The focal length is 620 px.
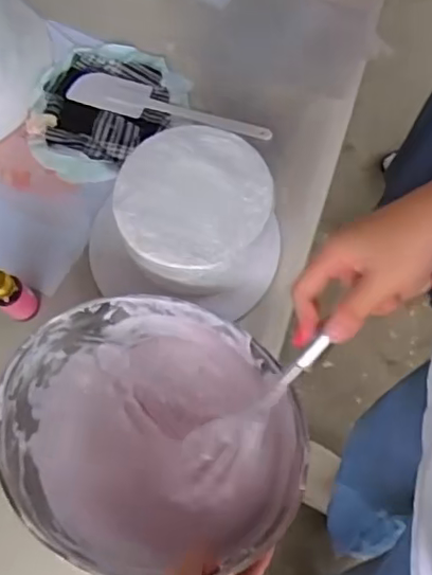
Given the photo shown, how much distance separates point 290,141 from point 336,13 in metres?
0.184

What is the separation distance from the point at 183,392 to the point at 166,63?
0.389 metres

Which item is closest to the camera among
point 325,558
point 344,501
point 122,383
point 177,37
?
point 122,383

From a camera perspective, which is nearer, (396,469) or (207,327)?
(207,327)

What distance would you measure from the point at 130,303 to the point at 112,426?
0.108 meters

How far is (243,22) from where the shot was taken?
0.712 metres

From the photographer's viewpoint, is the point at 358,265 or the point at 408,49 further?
the point at 408,49

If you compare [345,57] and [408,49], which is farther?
[408,49]

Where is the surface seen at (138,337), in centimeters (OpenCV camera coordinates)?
(-7.3, 4.6, 58.5)

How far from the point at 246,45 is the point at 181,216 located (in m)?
0.267

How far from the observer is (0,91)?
2.263ft

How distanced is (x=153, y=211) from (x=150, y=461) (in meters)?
0.221

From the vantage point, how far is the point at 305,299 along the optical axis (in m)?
0.441

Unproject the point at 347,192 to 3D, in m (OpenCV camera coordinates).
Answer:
(0.342, -0.249, 1.597)

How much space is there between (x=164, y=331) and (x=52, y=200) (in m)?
0.207

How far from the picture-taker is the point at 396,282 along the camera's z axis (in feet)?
1.327

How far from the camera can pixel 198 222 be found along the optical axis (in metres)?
0.568

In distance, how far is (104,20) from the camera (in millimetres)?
732

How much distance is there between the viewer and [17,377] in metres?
0.493

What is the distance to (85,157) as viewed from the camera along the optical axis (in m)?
0.669

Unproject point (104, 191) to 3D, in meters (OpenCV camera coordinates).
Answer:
(-0.122, -0.106, 0.674)

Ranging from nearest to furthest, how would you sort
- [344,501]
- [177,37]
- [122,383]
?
1. [122,383]
2. [177,37]
3. [344,501]

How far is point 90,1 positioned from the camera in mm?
739
